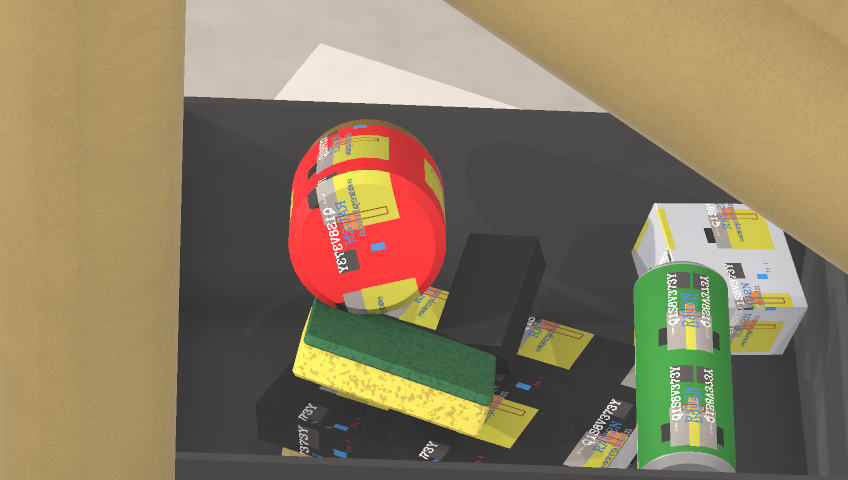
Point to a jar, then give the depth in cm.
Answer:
(367, 218), 175.0 cm

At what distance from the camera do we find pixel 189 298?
1.973 m

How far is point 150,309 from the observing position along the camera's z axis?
1.302 metres

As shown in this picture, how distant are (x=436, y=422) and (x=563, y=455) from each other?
77 mm

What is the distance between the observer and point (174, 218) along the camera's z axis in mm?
1287

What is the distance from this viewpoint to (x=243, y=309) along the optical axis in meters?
1.978

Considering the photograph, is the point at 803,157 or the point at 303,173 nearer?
the point at 803,157

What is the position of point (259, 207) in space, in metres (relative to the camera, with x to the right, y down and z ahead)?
(-0.101, -0.020, 1.921)

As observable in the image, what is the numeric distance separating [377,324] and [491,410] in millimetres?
83

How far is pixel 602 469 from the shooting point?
5.423 feet

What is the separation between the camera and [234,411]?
6.268 feet

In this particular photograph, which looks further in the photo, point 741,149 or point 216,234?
point 216,234

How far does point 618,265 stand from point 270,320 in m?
0.221

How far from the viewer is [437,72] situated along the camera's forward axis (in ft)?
11.160

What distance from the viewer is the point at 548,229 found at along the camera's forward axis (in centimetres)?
192.9

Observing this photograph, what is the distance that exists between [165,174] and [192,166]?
64.1cm

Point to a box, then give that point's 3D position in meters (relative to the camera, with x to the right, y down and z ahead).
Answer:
[493, 295], at (0.040, 0.032, 1.818)

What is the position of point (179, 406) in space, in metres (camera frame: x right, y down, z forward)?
(-0.149, 0.101, 1.912)

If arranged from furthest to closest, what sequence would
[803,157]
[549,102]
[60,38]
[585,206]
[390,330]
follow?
[549,102] → [585,206] → [390,330] → [60,38] → [803,157]
